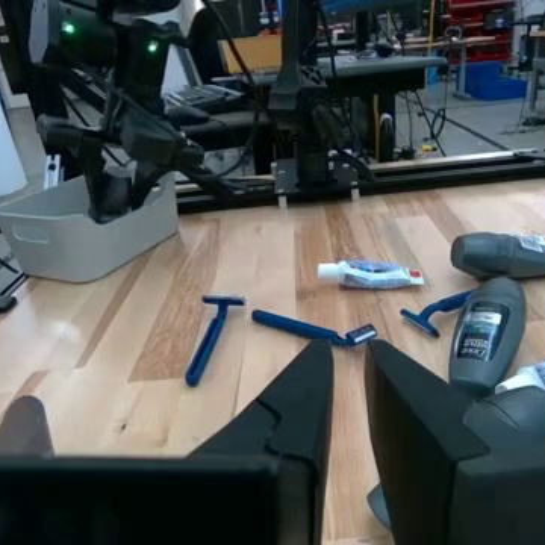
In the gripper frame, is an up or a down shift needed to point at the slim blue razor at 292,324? down
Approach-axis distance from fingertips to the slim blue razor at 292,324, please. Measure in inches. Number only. 11.2
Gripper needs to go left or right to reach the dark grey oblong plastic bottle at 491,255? right
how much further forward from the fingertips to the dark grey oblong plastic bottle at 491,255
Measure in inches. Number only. 13.1
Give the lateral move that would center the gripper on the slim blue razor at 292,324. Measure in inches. 0.8 to the left
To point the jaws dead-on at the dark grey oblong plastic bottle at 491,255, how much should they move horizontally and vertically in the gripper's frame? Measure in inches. 6.4 to the right, 3.4 down
